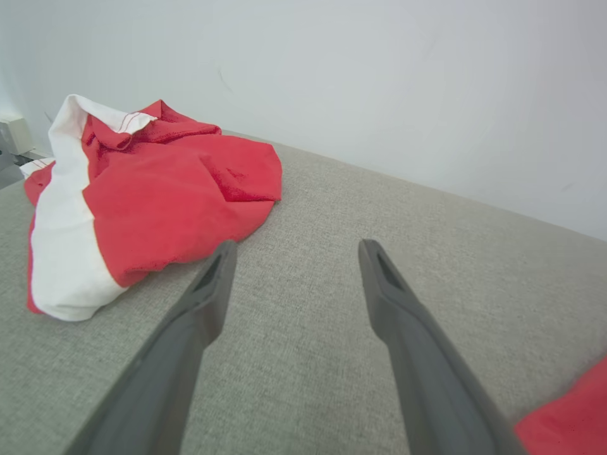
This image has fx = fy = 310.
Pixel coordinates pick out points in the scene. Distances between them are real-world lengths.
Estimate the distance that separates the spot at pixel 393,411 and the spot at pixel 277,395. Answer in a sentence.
They're about 0.056 m apart.
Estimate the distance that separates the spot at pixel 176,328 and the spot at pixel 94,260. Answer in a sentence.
They're about 0.115 m apart.
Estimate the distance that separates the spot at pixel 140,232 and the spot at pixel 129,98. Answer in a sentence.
They're about 0.581 m apart.
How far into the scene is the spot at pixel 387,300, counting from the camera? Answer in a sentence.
It's about 0.083 m away.
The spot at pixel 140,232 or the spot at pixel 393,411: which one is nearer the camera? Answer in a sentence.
The spot at pixel 393,411 is in front.
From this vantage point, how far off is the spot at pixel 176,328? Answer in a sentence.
The camera is 0.071 m from the spot at pixel 176,328.
